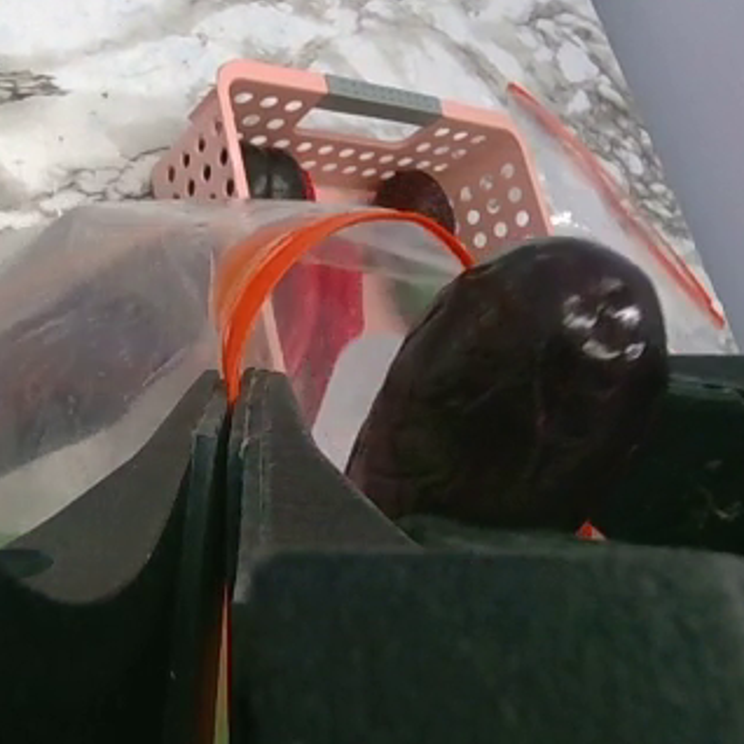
Is the glossy dark-purple eggplant near [520, 394]'s width bigger than 5.2 cm? Answer in JSON. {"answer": false}
Is the glossy dark-purple eggplant near [520, 394] farther from the camera than the pink basket near [260, 101], or is it the other way around? Answer in JSON. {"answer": "pink basket"}
